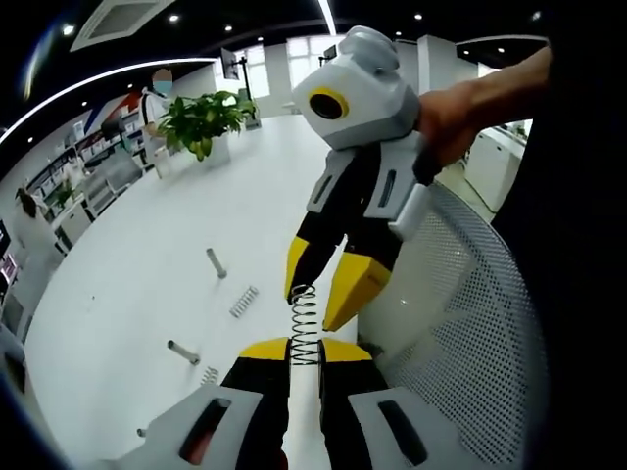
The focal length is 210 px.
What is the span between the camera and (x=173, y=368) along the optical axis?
0.670 feet

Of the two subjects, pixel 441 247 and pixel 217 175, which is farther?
pixel 217 175

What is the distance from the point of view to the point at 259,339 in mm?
242

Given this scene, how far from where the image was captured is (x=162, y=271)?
34.2 cm

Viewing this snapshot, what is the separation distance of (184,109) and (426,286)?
858mm

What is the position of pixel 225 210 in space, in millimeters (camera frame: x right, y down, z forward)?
(-202, -84, 477)

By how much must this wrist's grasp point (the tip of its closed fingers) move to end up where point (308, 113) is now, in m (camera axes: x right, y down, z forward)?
(-0.004, -0.150, 0.008)

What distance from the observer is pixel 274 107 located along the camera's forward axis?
446.4cm

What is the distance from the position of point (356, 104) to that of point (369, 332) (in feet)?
0.871

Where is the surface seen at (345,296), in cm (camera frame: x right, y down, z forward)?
(2.0, 2.8, 10.9)

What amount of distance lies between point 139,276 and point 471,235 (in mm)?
555

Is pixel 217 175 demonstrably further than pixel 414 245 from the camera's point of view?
Yes

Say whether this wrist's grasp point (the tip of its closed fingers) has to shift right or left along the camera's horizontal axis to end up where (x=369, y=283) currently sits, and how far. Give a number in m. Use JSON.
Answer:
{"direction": "right", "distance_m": 0.030}

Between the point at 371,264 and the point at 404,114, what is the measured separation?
0.093 meters

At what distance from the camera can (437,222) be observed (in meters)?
0.199

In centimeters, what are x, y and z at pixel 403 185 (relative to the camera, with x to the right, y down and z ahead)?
(5.2, -3.2, 10.2)

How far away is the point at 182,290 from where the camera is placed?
0.306 metres

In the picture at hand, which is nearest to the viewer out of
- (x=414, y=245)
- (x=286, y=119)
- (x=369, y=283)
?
(x=369, y=283)

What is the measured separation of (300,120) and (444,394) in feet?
5.267

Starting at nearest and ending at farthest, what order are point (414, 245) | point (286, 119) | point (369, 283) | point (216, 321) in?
point (369, 283) < point (414, 245) < point (216, 321) < point (286, 119)

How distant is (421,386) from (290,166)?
0.647 meters

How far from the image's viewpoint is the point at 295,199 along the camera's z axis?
18.89 inches

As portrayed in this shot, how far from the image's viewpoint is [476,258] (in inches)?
5.66

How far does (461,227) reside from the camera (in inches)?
6.42

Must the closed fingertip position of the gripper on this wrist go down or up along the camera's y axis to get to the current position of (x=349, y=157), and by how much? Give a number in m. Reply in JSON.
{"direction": "up", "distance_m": 0.124}

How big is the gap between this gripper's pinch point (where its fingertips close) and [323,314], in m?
0.152

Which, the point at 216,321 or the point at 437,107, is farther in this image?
the point at 216,321
